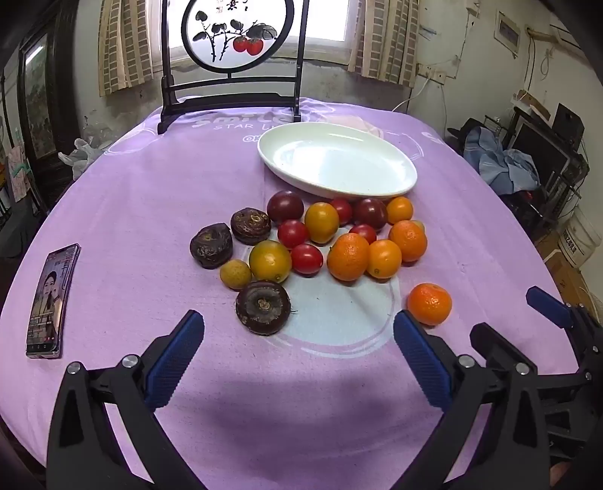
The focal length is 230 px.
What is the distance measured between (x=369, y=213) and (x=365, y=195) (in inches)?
1.00

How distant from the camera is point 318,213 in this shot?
0.229 meters

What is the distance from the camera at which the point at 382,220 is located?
0.807 ft

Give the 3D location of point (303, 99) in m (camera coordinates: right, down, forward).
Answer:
(0.017, -0.459, 0.610)

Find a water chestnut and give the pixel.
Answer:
(263, 307)

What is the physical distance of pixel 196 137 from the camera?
406 mm

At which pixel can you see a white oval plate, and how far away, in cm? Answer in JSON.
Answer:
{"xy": [339, 162], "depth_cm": 36.0}

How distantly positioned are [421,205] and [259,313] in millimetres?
283

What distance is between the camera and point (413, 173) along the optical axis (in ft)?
1.041

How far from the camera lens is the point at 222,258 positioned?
211 mm

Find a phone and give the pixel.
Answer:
[51, 302]

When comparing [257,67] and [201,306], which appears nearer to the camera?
[201,306]

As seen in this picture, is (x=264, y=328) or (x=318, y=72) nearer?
(x=264, y=328)

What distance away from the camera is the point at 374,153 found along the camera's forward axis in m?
0.395

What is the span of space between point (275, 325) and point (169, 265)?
5.05 inches

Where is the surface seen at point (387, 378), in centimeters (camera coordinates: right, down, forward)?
(7.2, 10.4, 15.4)

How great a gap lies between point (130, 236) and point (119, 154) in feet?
0.925

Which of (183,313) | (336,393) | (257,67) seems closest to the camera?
(336,393)

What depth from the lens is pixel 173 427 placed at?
115 mm

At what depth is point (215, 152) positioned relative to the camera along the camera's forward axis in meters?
0.368

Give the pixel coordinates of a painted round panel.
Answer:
(230,49)
